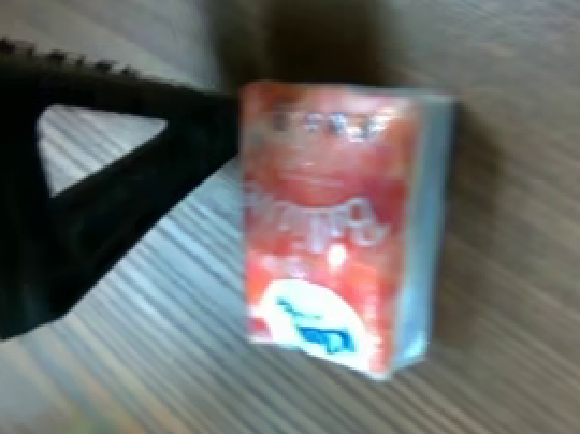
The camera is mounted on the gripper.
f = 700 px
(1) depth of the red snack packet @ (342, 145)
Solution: 168 mm.
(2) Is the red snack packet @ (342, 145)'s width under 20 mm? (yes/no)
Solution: No.
